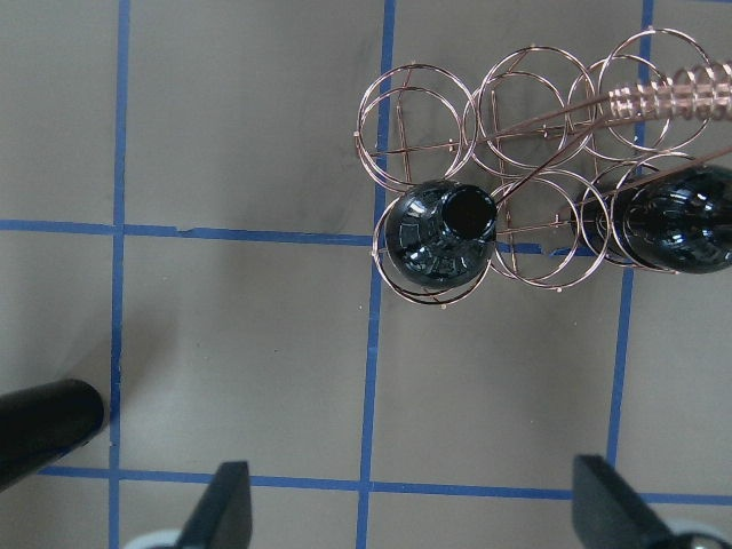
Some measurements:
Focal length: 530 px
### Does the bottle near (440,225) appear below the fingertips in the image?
No.

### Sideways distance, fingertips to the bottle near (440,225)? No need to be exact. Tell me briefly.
Something like 0.02 metres to the right.

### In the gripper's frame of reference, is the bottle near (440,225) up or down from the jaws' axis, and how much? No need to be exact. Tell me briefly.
A correction of 0.07 metres up.

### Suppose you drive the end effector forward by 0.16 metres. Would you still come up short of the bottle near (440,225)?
No

